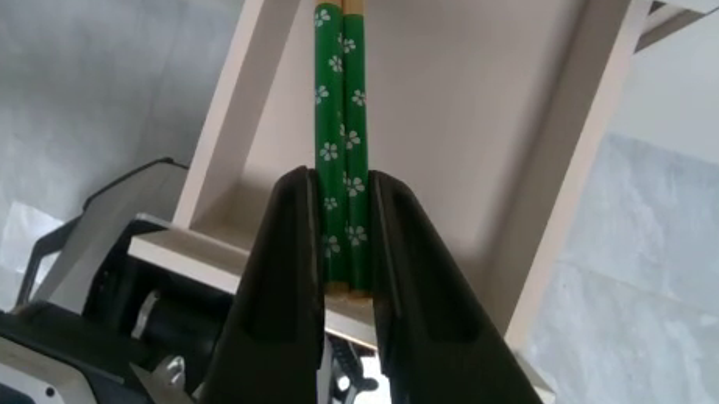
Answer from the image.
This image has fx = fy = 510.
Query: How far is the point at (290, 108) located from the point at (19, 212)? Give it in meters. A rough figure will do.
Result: Roughly 0.75 m
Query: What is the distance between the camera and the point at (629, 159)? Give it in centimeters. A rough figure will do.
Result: Roughly 92 cm
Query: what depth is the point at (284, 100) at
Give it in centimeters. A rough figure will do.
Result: Roughly 59 cm
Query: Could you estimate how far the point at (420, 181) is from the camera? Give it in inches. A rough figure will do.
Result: Roughly 23 in
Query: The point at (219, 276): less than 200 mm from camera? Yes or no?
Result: No
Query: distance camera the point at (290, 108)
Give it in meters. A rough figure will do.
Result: Roughly 0.59 m
